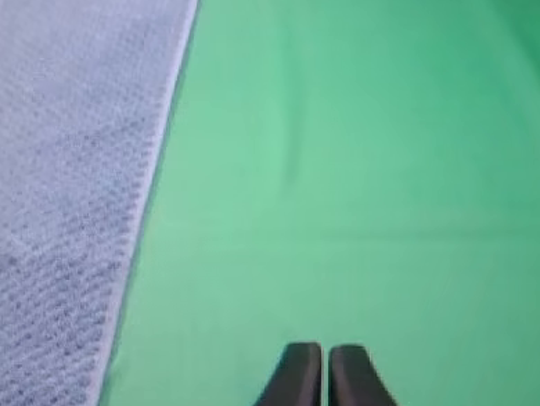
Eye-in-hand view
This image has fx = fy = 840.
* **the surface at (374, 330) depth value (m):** 0.440
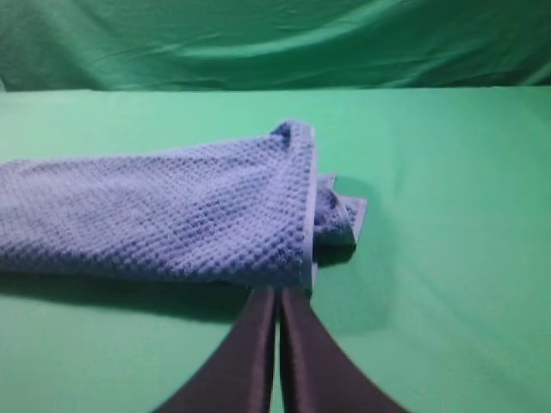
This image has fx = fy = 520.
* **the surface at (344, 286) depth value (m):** 0.372
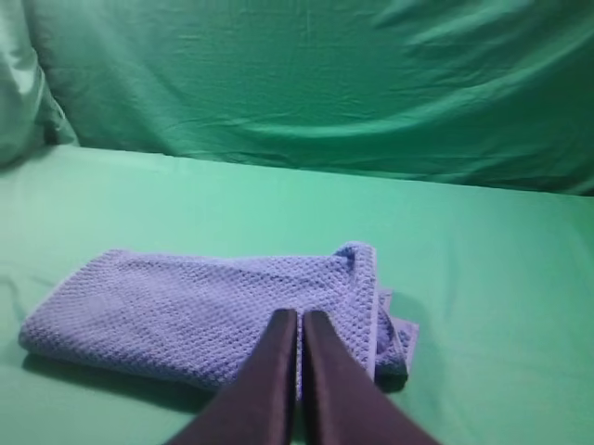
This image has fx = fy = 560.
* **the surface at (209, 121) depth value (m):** 1.100
